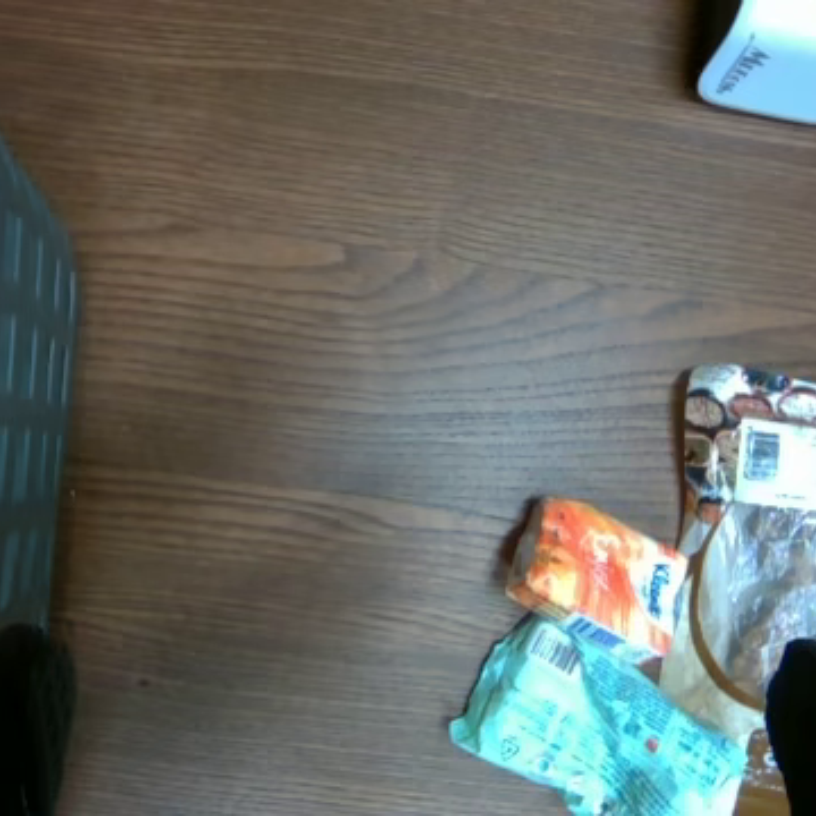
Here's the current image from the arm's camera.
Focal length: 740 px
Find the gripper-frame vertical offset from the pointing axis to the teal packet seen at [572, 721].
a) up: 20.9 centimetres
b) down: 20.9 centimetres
b
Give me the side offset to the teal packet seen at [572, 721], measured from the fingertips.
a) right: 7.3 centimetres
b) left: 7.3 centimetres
a
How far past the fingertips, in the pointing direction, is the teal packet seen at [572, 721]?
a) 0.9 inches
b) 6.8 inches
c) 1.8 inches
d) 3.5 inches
b
